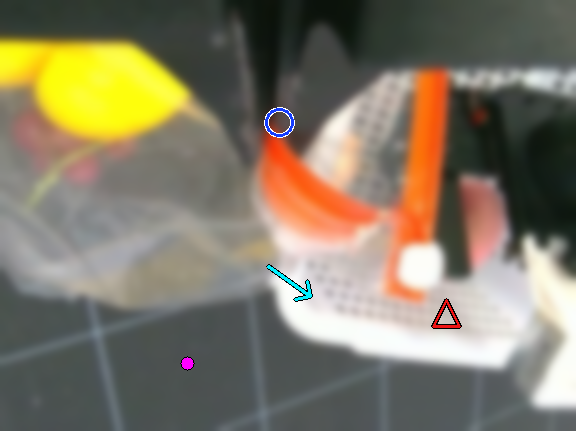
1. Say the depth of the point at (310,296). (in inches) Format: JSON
{"answer_in": 12.6}
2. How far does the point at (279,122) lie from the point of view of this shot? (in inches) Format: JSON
{"answer_in": 4.5}
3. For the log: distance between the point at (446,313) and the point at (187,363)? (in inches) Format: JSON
{"answer_in": 6.9}
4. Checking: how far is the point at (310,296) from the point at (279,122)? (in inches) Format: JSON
{"answer_in": 8.4}
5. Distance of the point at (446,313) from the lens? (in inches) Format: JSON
{"answer_in": 15.6}
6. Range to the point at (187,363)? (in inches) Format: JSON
{"answer_in": 16.0}
